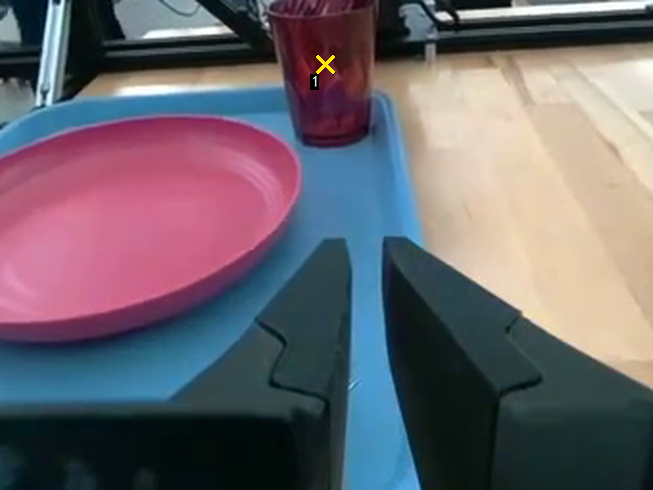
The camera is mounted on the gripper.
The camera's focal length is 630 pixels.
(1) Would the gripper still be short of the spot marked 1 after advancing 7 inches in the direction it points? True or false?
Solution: true
